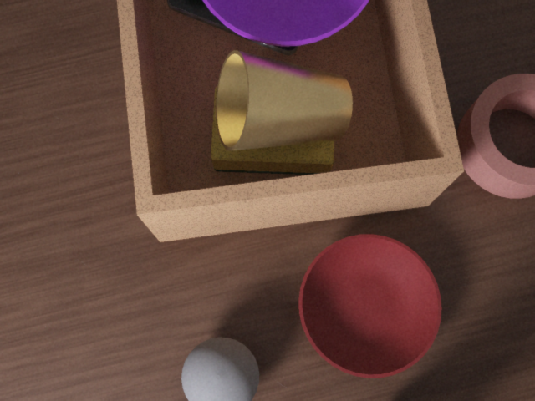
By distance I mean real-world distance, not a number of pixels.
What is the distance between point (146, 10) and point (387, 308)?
373mm

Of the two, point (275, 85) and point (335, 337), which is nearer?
point (275, 85)

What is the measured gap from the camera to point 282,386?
605mm

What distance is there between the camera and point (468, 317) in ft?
2.035

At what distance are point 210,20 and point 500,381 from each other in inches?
17.58

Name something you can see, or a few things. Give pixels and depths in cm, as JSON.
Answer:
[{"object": "ball", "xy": [220, 372], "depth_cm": 54.3}]

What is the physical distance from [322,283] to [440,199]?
0.473 ft

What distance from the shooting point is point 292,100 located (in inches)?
21.18

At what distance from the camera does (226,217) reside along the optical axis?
573 millimetres

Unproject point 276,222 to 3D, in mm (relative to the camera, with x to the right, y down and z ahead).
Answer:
(8, 21, 622)

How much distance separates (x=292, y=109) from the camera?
539 millimetres

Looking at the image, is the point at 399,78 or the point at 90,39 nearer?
the point at 399,78

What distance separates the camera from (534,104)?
25.50 inches

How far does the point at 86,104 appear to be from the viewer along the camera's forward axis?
0.669m

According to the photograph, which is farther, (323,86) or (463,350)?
(463,350)

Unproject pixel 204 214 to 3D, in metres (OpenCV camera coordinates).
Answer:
(-0.052, 0.011, 0.550)

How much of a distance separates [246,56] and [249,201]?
0.117 m

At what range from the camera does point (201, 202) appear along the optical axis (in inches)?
20.55
